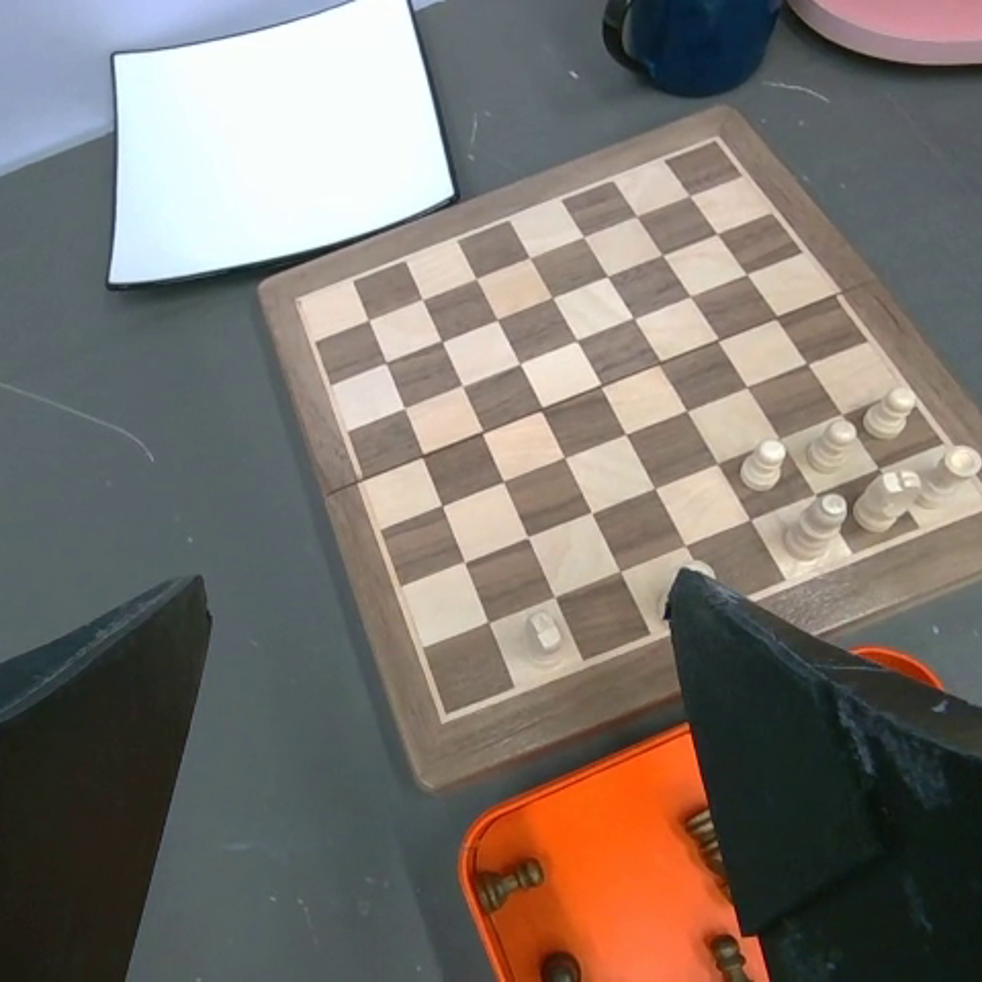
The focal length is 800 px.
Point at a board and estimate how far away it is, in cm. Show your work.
Position in the image: (539, 373)
Edges: (339, 539), (905, 319)
Apparent span = √((905 − 339)² + (539 − 319)²) = 607 px
Real span ≈ 28.6 cm
Distance from the camera = focal length × real span / apparent span = 800 × 28.6 / 607 = 37.7 cm
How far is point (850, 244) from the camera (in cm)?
42.6
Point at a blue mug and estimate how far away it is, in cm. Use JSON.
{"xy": [694, 46], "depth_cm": 45.6}
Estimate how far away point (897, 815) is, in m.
0.07
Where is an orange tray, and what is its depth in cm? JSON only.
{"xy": [631, 901], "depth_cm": 31.3}
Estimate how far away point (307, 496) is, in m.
0.41
